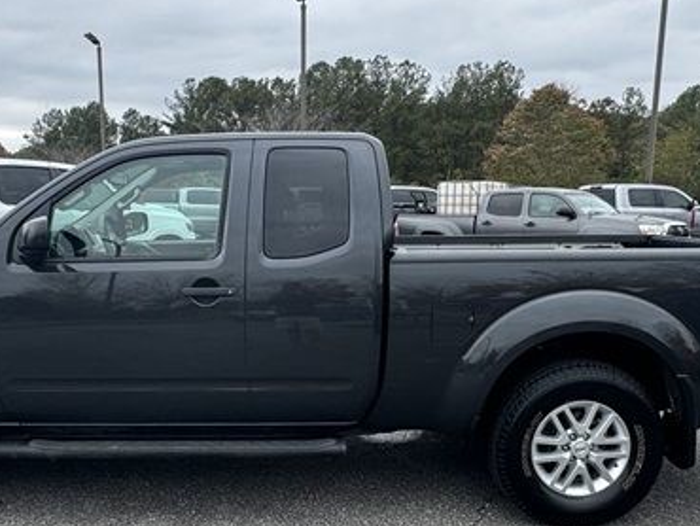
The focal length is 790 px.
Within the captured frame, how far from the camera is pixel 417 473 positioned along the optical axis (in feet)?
14.8

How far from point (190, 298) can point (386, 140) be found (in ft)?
202

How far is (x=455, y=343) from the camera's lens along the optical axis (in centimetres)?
375

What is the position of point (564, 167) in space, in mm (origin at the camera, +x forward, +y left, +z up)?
(42688, -11077, 4898)

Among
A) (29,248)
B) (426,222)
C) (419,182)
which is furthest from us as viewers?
(419,182)

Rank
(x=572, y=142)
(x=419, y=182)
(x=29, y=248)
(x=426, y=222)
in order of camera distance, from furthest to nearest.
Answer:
(x=419, y=182), (x=572, y=142), (x=426, y=222), (x=29, y=248)

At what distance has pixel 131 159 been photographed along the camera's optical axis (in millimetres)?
3821

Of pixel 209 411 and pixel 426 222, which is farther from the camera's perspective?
pixel 426 222

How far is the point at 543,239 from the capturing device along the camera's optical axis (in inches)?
188

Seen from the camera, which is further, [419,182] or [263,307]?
[419,182]

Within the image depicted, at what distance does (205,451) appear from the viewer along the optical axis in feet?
12.0

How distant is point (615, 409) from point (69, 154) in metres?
52.6

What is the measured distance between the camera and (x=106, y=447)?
3.68 metres

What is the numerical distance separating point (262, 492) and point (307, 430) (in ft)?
1.78

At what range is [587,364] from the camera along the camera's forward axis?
3.86m

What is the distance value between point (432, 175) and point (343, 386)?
202ft

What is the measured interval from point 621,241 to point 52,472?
3.53 m

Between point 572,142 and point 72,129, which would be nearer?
point 572,142

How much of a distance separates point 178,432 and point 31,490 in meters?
1.00

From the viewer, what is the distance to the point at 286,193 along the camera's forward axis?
3822 mm

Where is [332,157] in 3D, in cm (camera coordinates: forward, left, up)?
(392, 9, 51)

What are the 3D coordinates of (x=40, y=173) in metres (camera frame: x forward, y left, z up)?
(9.34, 3.70, 1.08)

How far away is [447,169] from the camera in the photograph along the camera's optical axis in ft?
209
